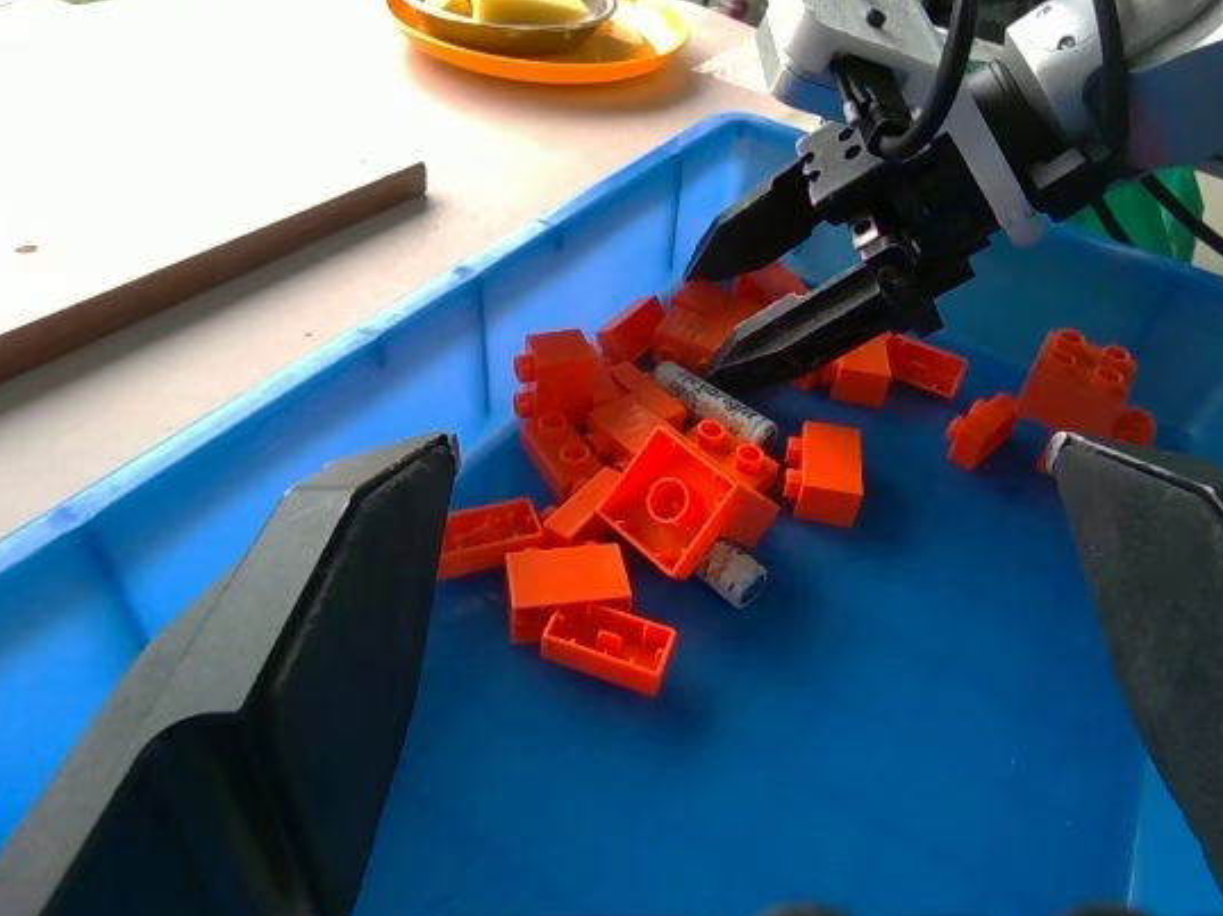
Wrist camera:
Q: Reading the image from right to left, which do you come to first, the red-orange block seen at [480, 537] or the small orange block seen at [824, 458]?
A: The small orange block
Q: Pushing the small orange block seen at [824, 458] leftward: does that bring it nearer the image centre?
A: Yes
